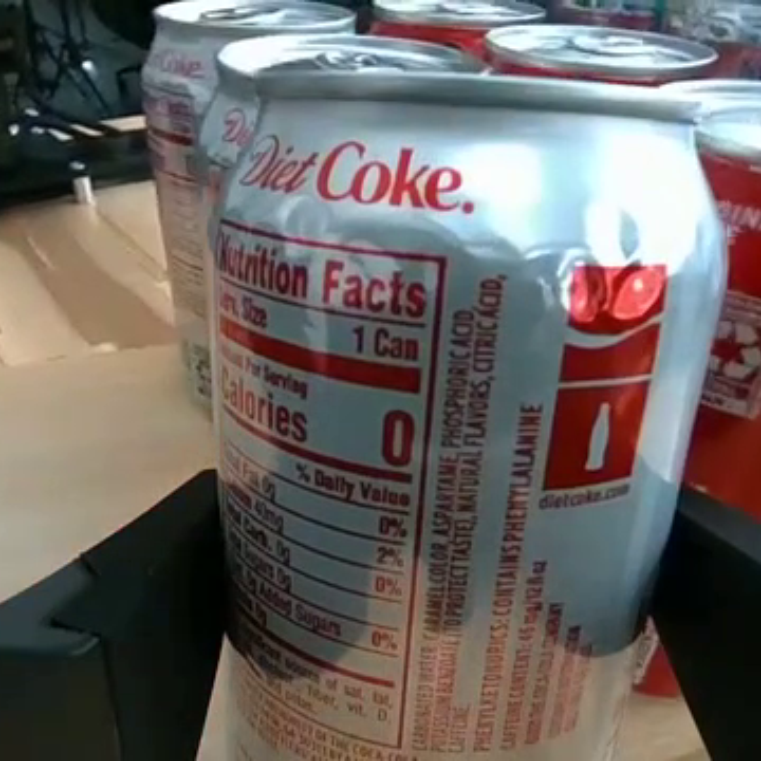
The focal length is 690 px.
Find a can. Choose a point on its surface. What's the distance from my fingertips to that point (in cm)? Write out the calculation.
Where the fingertips would meet: pixel (453, 498), depth ≈ 10.9 cm
Can: pixel (434, 381), depth ≈ 6.4 cm
Forward = object depth − fingertip depth = 6.4 − 10.9 = -4.5 cm
Right of the fingertips ≈ -0.6 cm
Down from the fingertips ≈ -1.9 cm
Distance = √(forward² + right² + down²) = √((-4.5)² + (-0.6)² + (-1.9)²) = 4.9 cm
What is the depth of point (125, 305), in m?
0.39
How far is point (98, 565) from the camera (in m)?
0.07
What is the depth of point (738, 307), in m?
0.11
